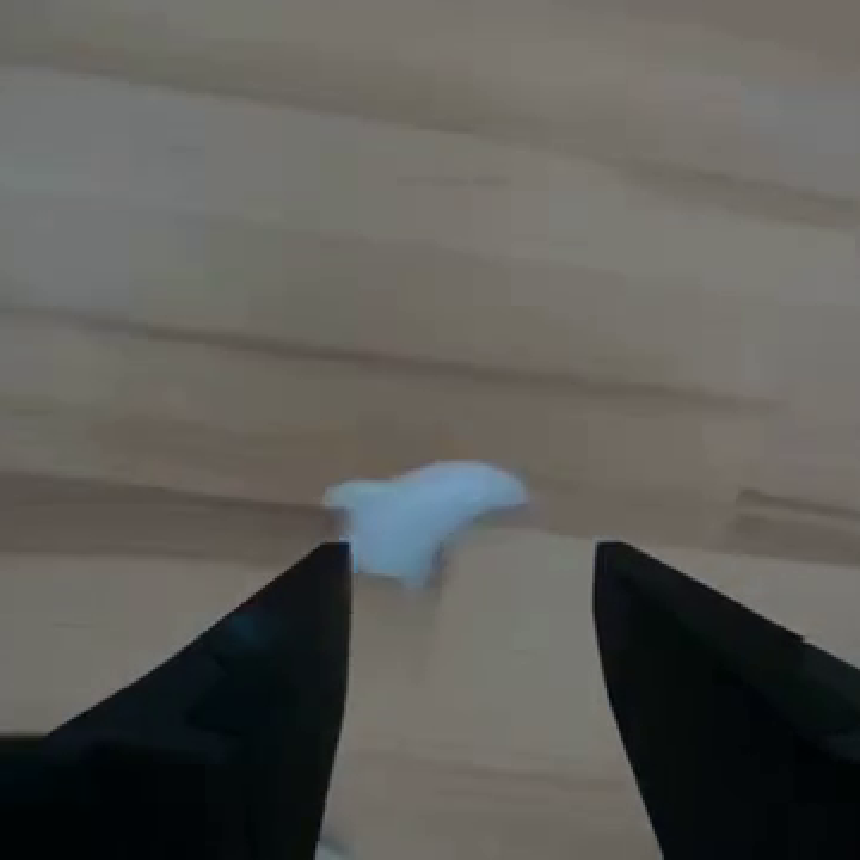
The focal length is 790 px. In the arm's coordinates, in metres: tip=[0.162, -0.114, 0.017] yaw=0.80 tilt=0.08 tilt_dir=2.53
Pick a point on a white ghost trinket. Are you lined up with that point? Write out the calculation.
White ghost trinket: pixel (426, 512)
Where the gripper would land: (461, 494)
Gap right in the picture ~ -0.006 m
Gap up in the picture ~ -0.003 m
Picture right, in the arm's axes = (cos(yaw), sin(yaw)) = (cos(0.80), sin(0.80)) = (0.697, 0.717)
Picture up, in the arm's axes = (-sin(yaw), cos(yaw)) = (-0.717, 0.697)
Move = gap right * picture right + gap up * picture up = -0.006 * (0.697, 0.717) + (-0.003) * (-0.717, 0.697) = (-0.002, -0.006) m
New position = tip + move = (0.162, -0.114) + (-0.002, -0.006) = (0.160, -0.120) m
Distance to move = sqrt((-0.002)**2 + (-0.006)**2) = 0.006 m
Lined up (within 0.02 m)? 0.006 < 0.02, so yes
